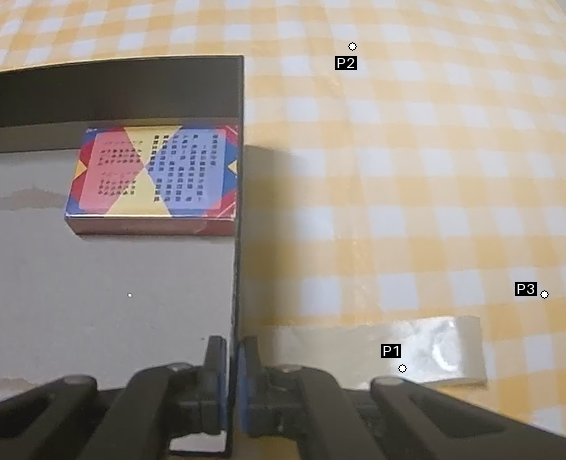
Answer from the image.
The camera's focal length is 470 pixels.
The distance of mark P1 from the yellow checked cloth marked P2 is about 8.6 in.
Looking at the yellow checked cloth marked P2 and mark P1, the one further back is the yellow checked cloth marked P2.
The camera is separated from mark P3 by 9.1 in.
